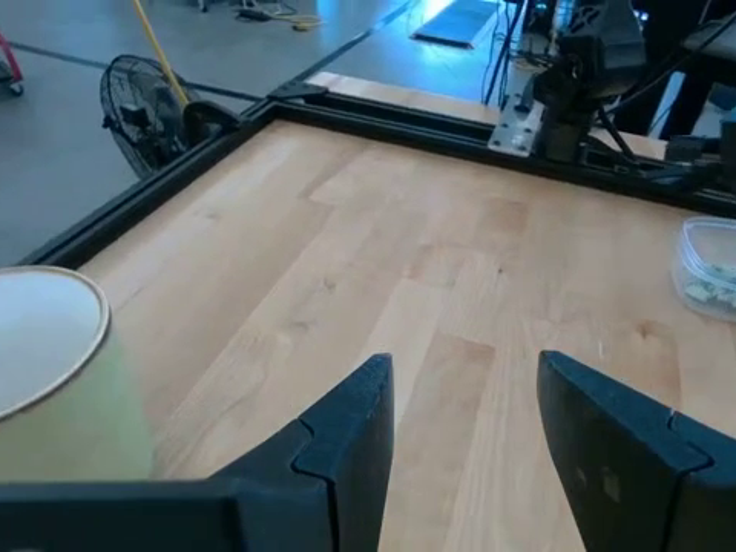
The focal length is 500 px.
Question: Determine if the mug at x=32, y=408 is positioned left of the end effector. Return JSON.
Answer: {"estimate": true}

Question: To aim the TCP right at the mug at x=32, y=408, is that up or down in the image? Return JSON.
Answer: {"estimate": "down"}

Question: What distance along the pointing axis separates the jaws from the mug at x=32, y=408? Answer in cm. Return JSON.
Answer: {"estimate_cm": 6.9}

